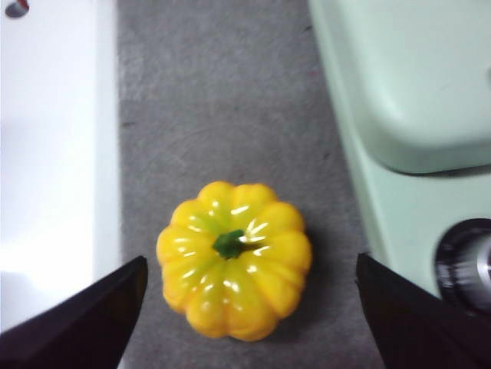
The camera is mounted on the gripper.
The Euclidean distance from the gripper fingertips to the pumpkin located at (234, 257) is 4 cm.
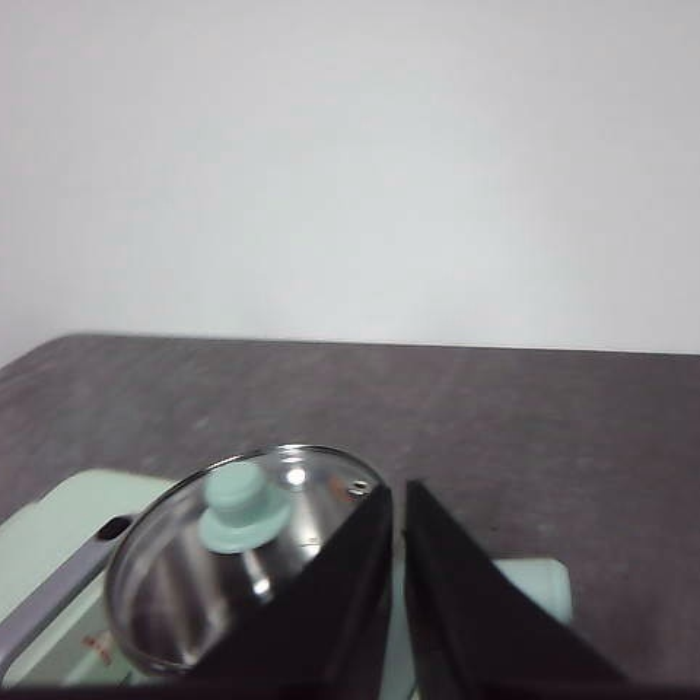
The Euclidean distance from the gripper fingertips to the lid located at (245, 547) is 23 cm.
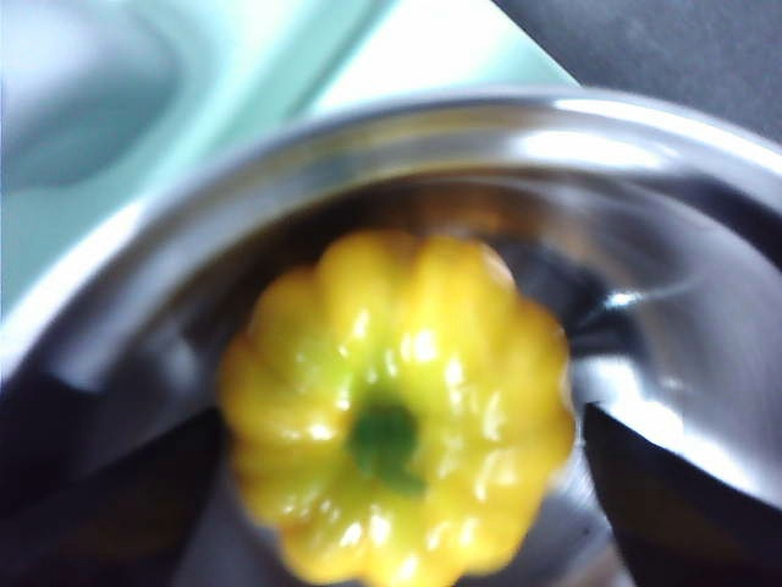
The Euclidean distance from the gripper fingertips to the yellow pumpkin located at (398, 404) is 3 cm.
